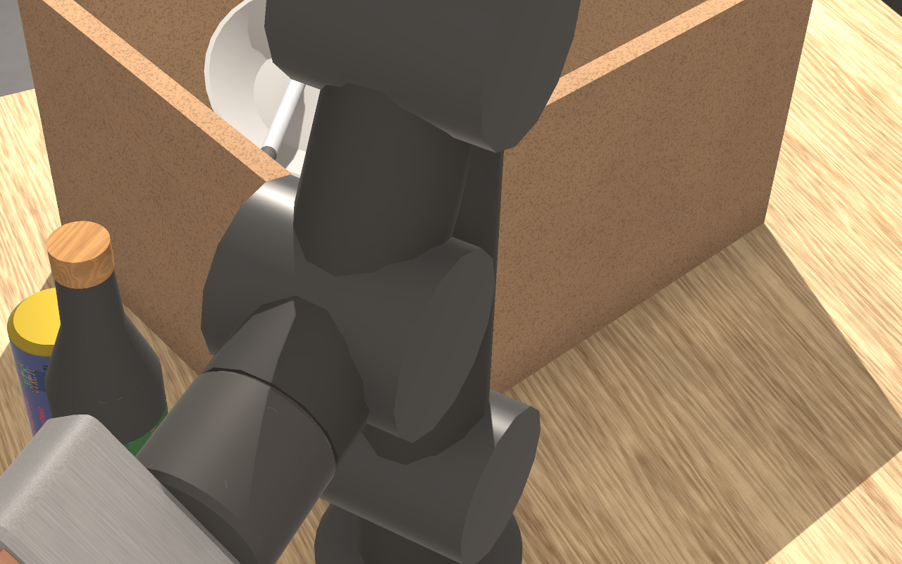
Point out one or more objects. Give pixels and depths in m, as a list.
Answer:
- pen (282, 118): 0.936 m

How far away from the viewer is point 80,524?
0.55m

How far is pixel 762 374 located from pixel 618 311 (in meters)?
0.10

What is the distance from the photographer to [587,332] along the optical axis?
1.02 metres

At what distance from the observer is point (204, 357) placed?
0.96m

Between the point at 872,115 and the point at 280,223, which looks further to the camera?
the point at 872,115

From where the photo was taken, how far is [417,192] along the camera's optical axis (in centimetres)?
61.2

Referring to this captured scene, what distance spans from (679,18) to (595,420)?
255 millimetres

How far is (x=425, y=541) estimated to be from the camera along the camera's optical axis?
77.0cm

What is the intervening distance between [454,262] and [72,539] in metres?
0.19

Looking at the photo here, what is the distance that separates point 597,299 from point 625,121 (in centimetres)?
14.3

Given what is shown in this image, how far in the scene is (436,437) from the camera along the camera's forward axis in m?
0.74

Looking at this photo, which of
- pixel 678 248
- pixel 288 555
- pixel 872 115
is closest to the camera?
pixel 288 555

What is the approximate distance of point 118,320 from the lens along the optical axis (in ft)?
2.49

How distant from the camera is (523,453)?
79.9cm

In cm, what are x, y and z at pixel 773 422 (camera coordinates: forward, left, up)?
(97.0, -20.5, -8.9)

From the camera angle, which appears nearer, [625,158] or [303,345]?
[303,345]

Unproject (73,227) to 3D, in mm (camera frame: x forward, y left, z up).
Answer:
(740, 183, 26)
